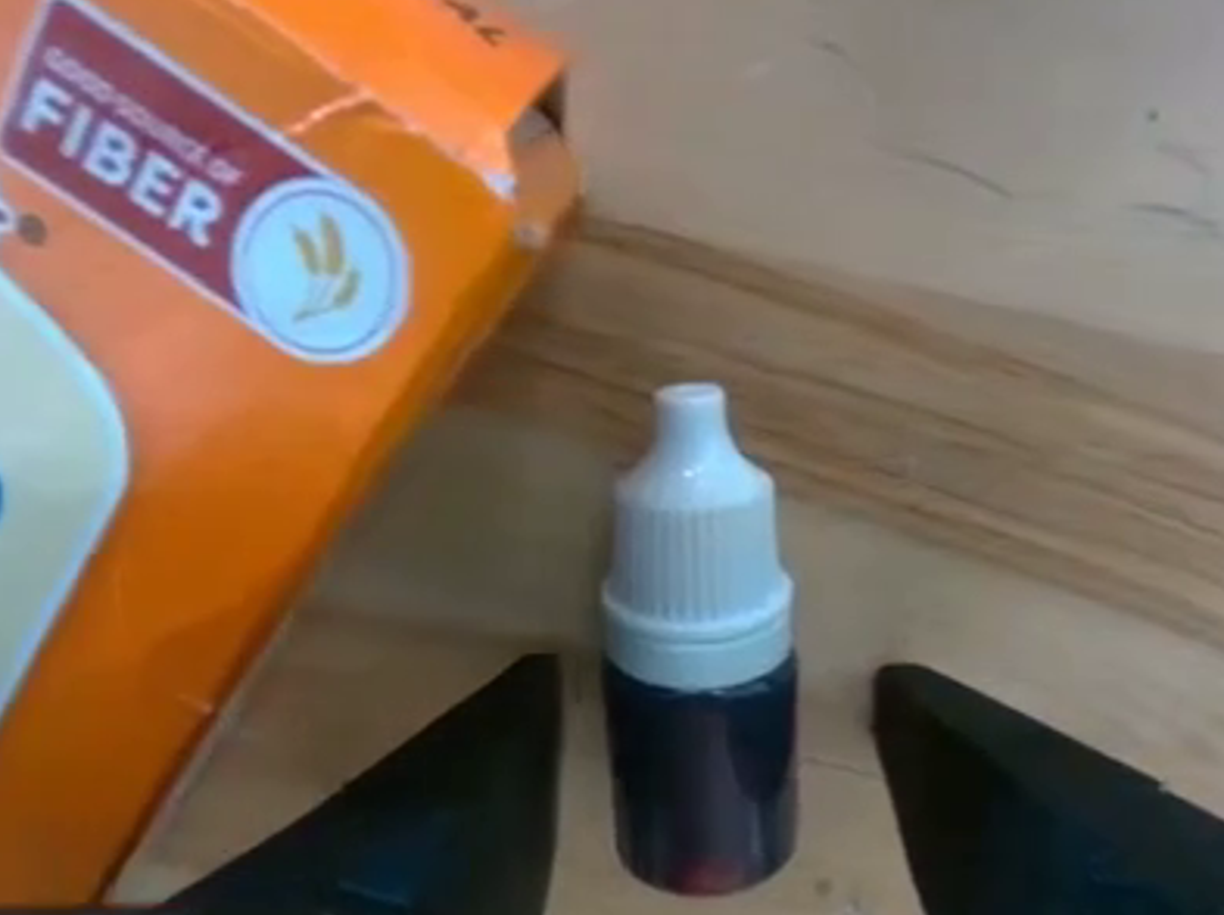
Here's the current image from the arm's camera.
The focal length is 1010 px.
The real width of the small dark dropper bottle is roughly 16 millimetres.
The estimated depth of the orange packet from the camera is 53 millimetres.
